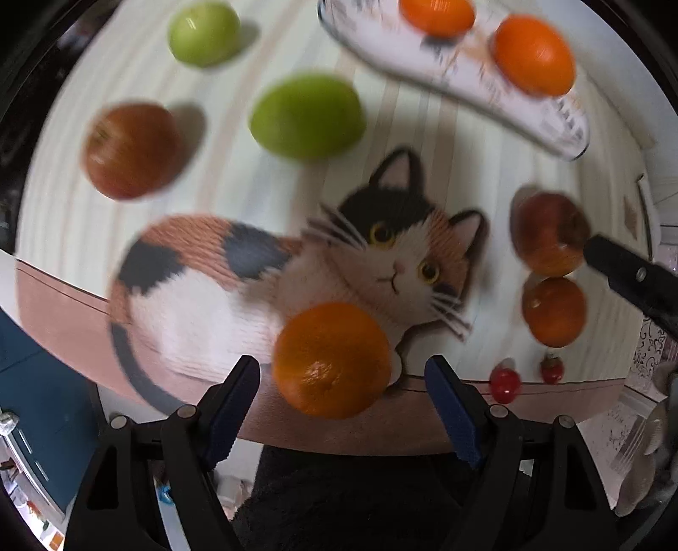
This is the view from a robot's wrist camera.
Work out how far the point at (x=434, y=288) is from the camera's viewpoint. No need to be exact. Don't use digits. Seventeen centimetres.
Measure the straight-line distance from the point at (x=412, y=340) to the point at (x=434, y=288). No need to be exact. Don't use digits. Four centimetres.
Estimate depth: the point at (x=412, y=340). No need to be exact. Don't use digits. Seventeen centimetres.
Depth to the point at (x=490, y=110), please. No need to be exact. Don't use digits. Fifteen centimetres.
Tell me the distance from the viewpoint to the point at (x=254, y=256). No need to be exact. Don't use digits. Fifteen centimetres.
